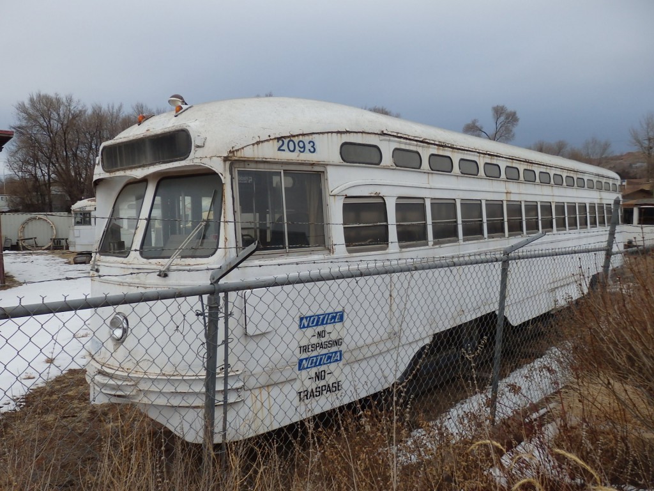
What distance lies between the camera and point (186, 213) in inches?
159

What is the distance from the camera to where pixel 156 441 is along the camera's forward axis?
4.36 m

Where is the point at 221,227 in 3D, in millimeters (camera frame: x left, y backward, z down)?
(825, -3760, -138)

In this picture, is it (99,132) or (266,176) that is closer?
(266,176)

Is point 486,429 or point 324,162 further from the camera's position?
point 324,162

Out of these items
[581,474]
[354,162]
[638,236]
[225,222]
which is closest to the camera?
[581,474]

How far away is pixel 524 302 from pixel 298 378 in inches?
172

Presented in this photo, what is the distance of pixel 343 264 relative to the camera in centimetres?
433

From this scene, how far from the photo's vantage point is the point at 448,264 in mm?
3779

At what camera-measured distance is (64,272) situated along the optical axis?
16.2 m

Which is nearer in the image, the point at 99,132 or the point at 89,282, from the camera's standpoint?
the point at 89,282

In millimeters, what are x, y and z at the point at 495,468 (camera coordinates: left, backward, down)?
(-904, -2572, 1195)

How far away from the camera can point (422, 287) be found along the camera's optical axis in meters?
5.00

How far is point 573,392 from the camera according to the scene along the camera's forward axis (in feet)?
11.6

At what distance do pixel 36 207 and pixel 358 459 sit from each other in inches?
1715

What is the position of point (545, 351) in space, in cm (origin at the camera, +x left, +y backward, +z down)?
(-240, -526, 116)

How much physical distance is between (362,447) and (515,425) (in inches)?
41.3

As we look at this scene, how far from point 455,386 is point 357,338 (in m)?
2.30

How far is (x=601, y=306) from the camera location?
3926 millimetres

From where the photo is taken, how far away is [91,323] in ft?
14.3

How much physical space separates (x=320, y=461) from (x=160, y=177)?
8.85 feet

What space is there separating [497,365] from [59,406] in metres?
4.35

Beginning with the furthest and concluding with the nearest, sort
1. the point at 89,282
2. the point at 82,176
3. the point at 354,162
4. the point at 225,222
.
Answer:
the point at 82,176
the point at 89,282
the point at 354,162
the point at 225,222
